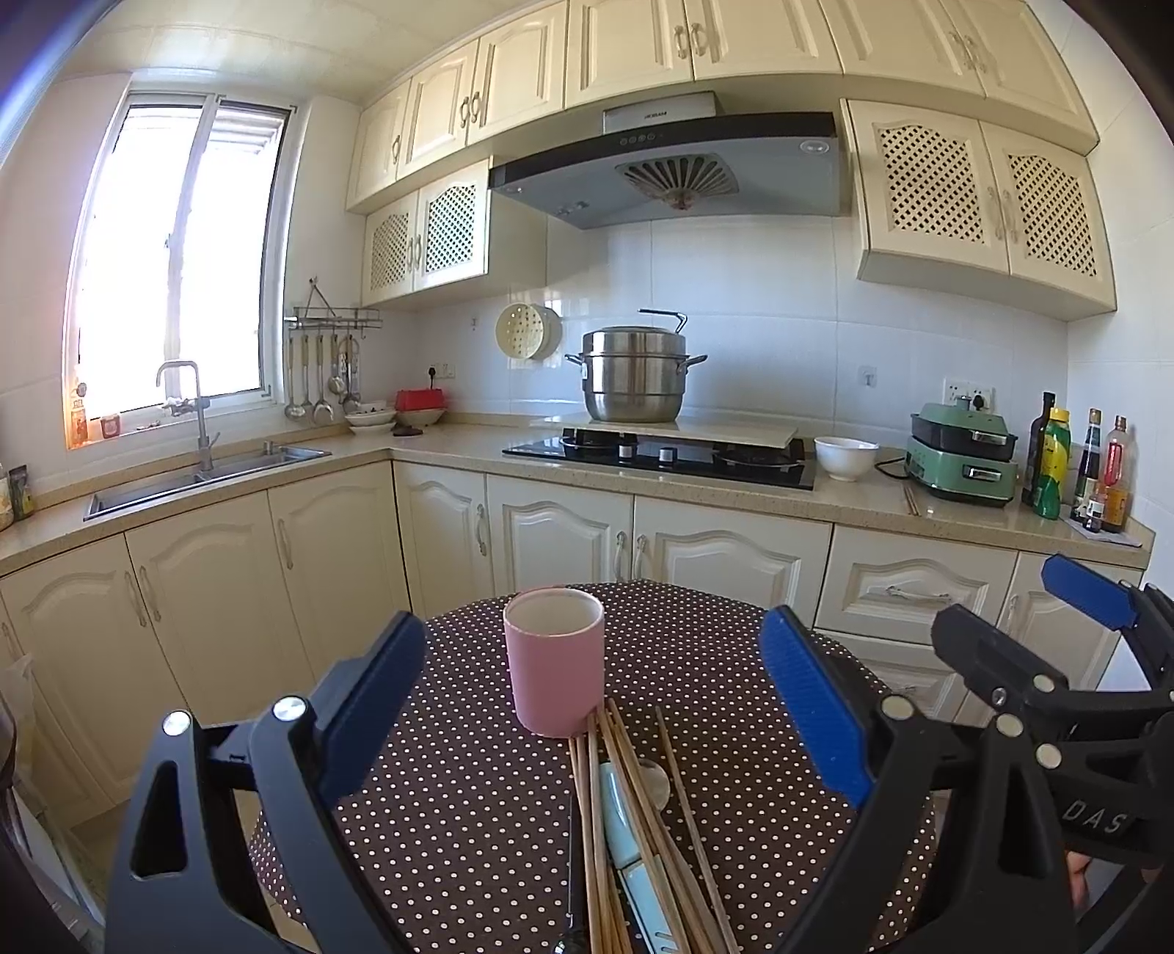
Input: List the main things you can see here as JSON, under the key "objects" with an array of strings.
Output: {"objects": ["pink cup", "chopsticks", "polka-dot tablecloth", "steel pot", "gas stove", "range hood", "sink", "faucet", "window", "cabinets", "white bowl", "green appliance", "bottles", "hanging utensils"]}
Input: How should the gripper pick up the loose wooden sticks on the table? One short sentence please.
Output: Close the jaws gently across the middle of a few sticks at a time so they don't roll or scatter.
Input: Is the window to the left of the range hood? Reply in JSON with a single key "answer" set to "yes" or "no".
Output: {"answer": "yes"}
Input: What's the camera depth reading for the pink cup seen at (555,661) (meters)? Number only.
Output: 0.328
